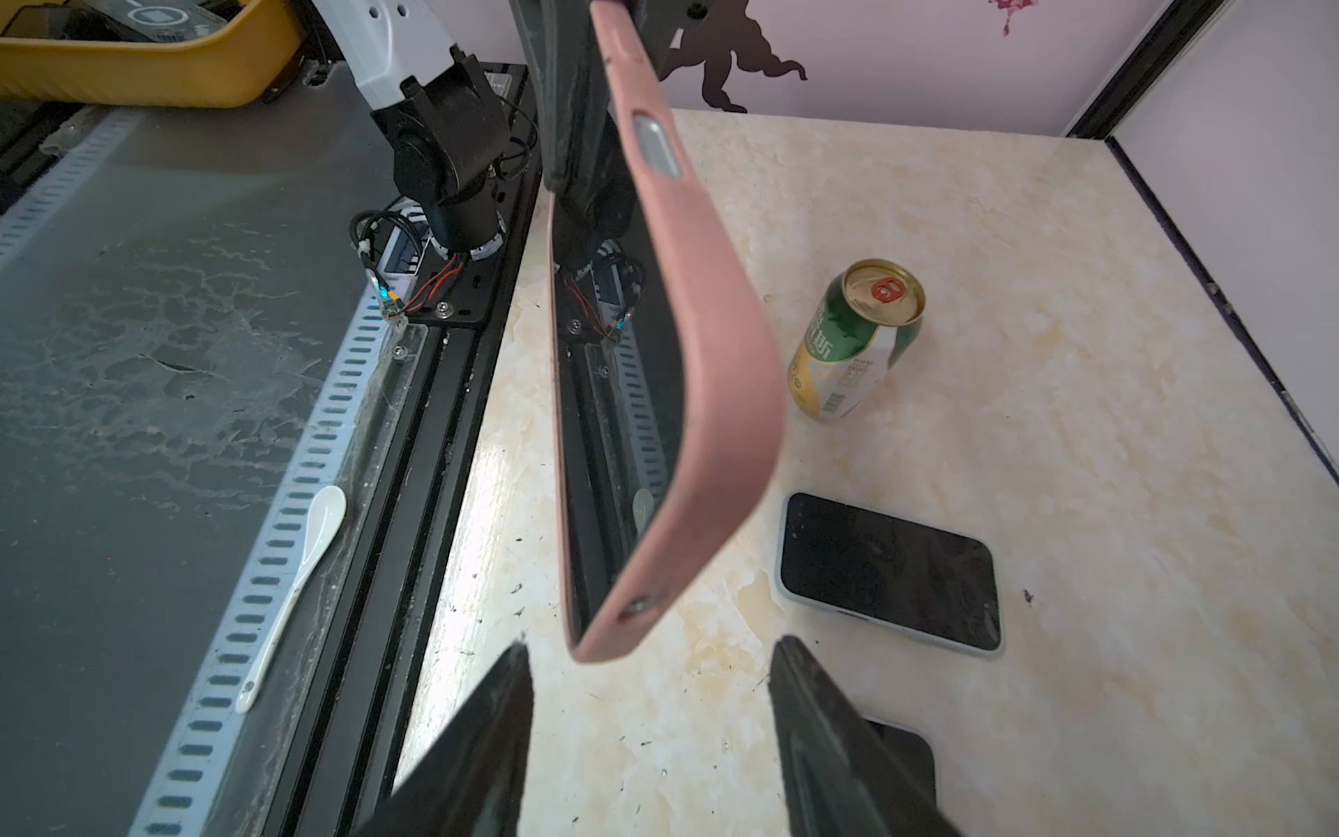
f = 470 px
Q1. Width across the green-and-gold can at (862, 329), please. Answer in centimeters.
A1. around 6.0 cm

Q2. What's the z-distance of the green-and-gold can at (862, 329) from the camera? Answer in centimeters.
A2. around 30.1 cm

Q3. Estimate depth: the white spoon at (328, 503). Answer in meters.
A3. around 0.325 m

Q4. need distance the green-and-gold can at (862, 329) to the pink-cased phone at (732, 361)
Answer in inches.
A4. around 11.4 in

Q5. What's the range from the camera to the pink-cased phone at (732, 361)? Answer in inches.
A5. around 1.7 in

